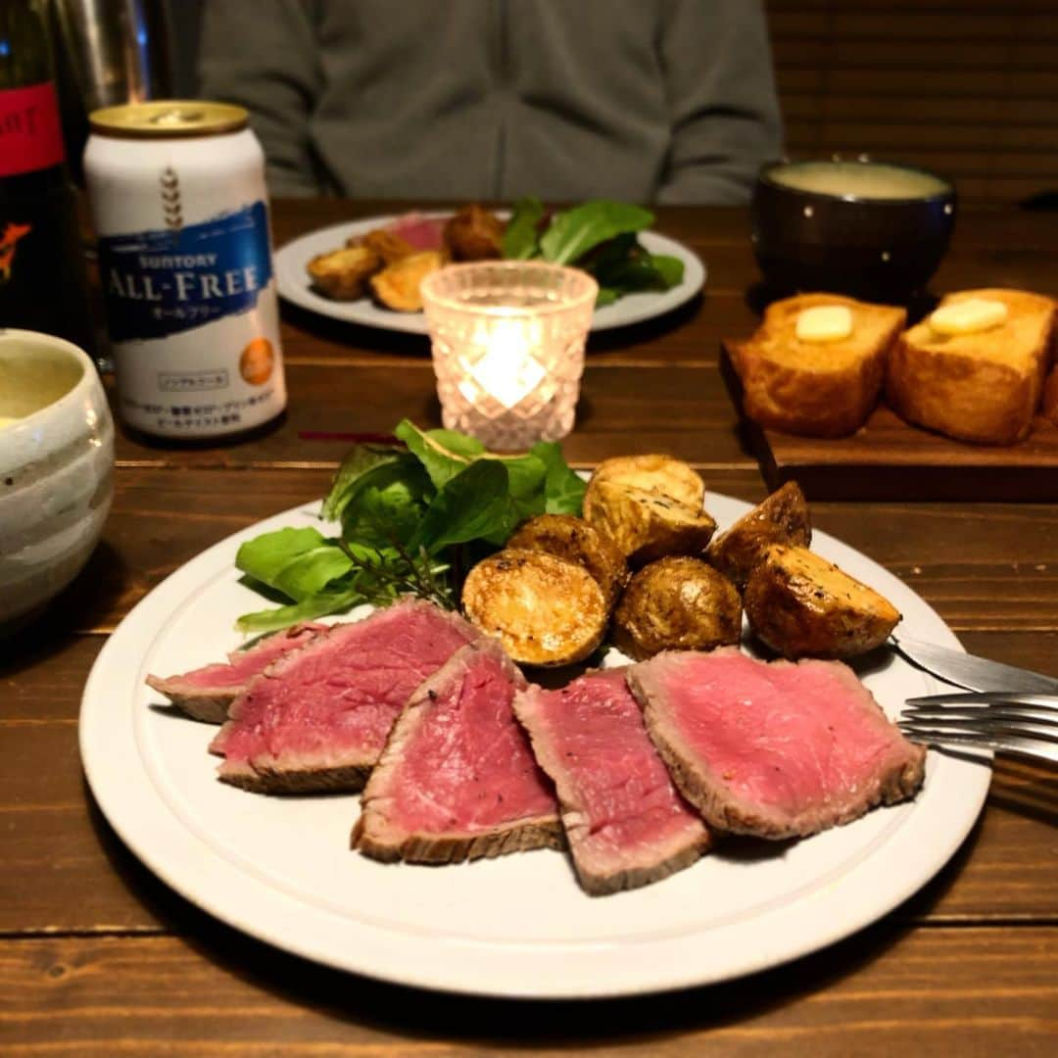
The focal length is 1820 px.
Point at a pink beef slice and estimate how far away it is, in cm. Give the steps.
Position in the image: (774, 741)
Endpoints: (630, 686), (920, 785)
Span in pixels = √((920 − 630)² + (785 − 686)²) = 306 px
Physical span ≈ 8.4 cm
Depth = focal length × physical span / span in pixels = 1820 × 8.4 / 306 = 50.0 cm
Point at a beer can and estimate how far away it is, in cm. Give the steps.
Position in the image: (186, 267)
Endpoints: (161, 103), (212, 436)
Span in pixels = √((212 − 161)² + (436 − 103)²) = 337 px
Physical span ≈ 11.8 cm
Depth = focal length × physical span / span in pixels = 1820 × 11.8 / 337 = 63.7 cm
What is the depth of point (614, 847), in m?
0.472
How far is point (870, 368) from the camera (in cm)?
69.0
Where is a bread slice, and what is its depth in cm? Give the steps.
Position in the image: (815, 368)
Endpoints: (743, 396), (906, 321)
Span in pixels = √((906 − 743)² + (396 − 321)²) = 179 px
Physical span ≈ 6.8 cm
Depth = focal length × physical span / span in pixels = 1820 × 6.8 / 179 = 69.1 cm
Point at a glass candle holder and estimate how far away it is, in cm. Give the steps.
Position in the image: (507, 348)
Endpoints: (505, 262), (512, 450)
Span in pixels = √((512 − 505)² + (450 − 262)²) = 188 px
Physical span ≈ 7.2 cm
Depth = focal length × physical span / span in pixels = 1820 × 7.2 / 188 = 69.7 cm
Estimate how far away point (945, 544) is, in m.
0.634
